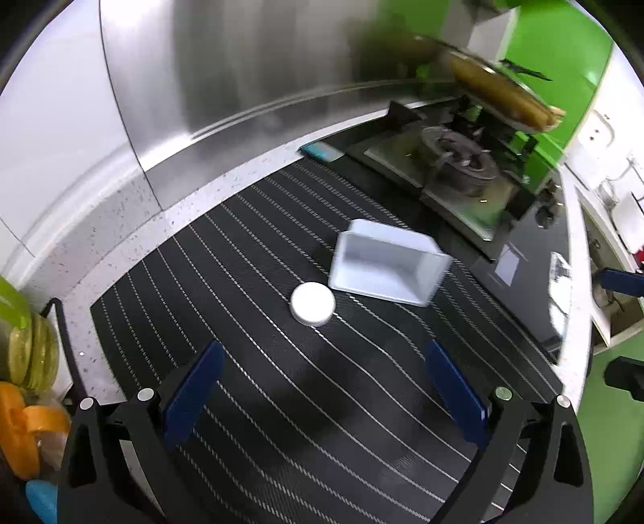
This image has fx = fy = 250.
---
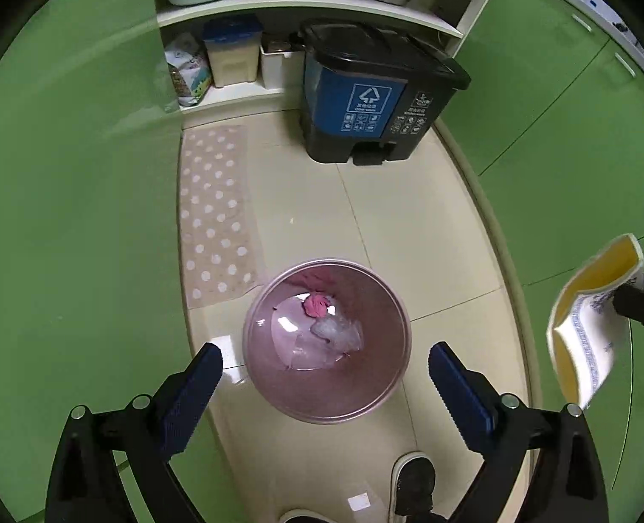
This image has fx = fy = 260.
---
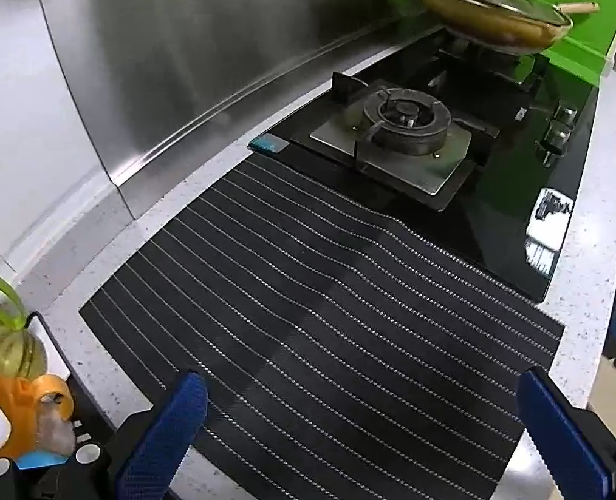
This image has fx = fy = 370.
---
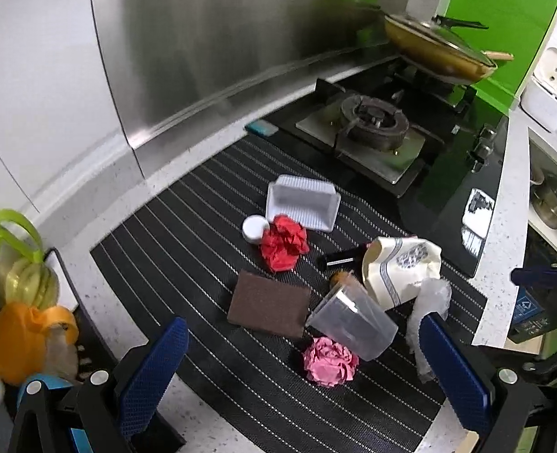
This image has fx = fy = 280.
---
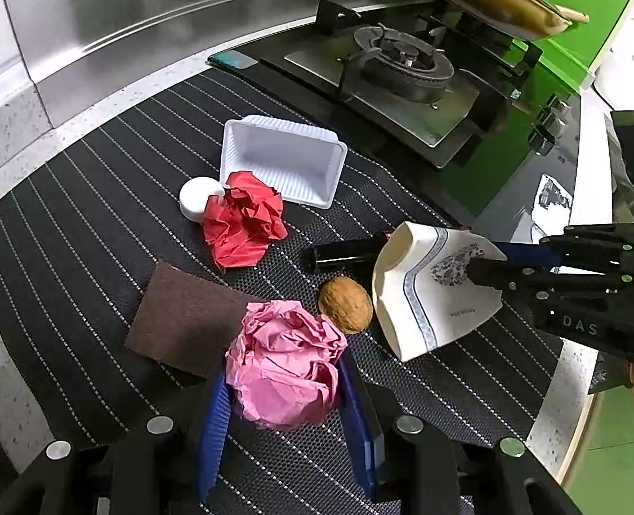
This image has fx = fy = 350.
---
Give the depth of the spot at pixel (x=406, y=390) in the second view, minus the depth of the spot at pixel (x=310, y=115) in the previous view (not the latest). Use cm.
10.7
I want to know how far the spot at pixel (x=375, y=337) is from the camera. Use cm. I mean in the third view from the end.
33.2
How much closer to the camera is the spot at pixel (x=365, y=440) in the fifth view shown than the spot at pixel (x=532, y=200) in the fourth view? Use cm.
83.6
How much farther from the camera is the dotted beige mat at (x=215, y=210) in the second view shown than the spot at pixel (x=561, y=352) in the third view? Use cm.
35.2
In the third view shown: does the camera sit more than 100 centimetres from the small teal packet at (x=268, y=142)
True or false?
False
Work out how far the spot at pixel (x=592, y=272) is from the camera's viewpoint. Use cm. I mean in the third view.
35.6
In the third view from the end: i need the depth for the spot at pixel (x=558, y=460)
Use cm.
6.6
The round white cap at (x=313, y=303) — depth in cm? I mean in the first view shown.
17.8
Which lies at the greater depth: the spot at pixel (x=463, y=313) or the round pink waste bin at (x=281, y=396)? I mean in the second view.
spot at pixel (x=463, y=313)
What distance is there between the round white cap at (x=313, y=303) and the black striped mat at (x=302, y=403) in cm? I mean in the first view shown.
7.3
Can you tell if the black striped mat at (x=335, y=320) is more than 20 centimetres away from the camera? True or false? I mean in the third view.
True
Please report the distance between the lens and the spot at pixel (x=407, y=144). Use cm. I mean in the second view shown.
72.8
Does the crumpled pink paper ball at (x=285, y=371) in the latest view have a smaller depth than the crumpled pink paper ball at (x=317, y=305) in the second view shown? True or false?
True
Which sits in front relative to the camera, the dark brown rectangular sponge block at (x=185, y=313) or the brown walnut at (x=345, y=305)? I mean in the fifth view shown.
dark brown rectangular sponge block
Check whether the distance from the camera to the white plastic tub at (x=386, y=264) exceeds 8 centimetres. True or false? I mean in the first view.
True
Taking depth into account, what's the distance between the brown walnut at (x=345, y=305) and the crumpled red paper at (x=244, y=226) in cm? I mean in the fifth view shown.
7.6
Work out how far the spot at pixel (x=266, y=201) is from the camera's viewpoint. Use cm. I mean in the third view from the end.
44.0
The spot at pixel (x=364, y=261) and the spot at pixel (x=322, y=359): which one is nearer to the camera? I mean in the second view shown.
spot at pixel (x=322, y=359)
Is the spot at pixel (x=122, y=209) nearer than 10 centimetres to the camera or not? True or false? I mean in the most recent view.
False
